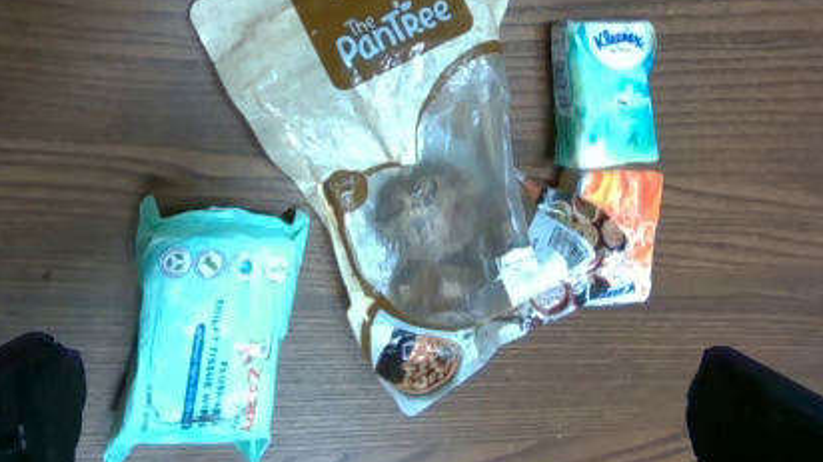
Prompt: Which way should the teal wipes pack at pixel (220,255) slide to get farther from the centre of the photo, left or right?
Response: left

Prompt: To get the teal wipes pack closer to the gripper, should someone slide it left or right in the camera image?
Response: right

